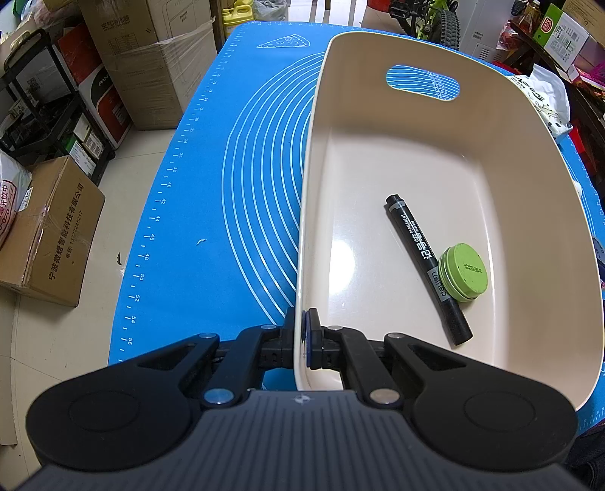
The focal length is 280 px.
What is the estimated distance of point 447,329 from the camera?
8.26 inches

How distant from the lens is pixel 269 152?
10.97 inches

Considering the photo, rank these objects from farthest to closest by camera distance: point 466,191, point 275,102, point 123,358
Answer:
point 275,102, point 466,191, point 123,358

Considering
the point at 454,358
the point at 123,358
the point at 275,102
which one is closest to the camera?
the point at 454,358

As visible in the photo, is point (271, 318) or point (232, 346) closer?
point (232, 346)

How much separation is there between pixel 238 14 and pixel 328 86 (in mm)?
1242

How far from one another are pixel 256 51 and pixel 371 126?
24.8cm

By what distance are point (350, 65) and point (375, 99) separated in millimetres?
49

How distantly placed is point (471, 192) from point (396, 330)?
6.85 inches

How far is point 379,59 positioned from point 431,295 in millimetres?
219

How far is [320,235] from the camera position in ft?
0.77

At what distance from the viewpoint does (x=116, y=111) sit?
0.77 m

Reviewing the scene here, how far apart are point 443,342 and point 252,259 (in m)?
0.17

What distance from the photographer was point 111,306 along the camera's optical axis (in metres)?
0.64

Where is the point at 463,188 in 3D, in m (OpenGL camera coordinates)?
(0.172, 0.063, -0.266)

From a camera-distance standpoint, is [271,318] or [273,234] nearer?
[271,318]

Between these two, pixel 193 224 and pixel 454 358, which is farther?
pixel 193 224

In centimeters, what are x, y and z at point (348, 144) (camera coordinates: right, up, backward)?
(4.6, 10.7, -28.1)

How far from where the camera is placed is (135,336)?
0.20 metres

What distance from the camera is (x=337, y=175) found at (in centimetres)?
26.4

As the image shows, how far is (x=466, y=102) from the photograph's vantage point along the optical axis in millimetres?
234

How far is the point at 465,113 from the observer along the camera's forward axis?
9.64 inches

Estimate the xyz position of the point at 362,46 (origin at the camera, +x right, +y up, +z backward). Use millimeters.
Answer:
(52, 179, -202)
